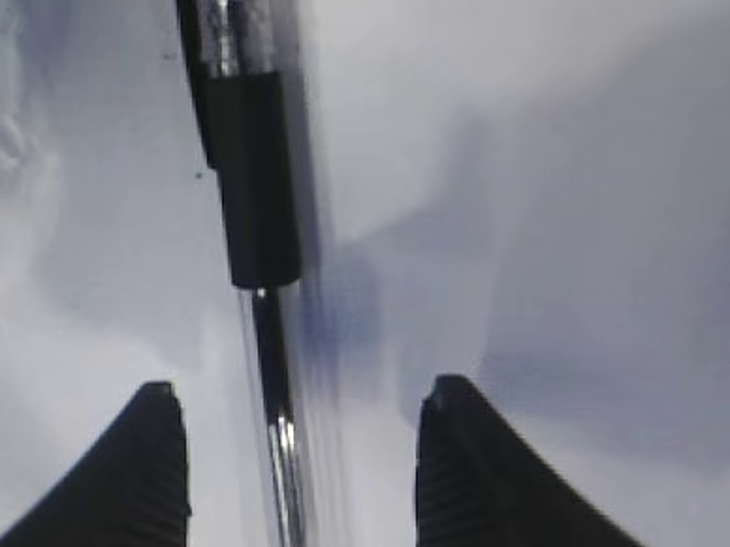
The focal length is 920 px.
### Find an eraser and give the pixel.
Not in this picture

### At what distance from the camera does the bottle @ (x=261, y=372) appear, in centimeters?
Not visible

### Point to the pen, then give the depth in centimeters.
(x=253, y=173), 12.4 centimeters

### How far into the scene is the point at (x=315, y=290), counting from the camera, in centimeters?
13.7 centimeters

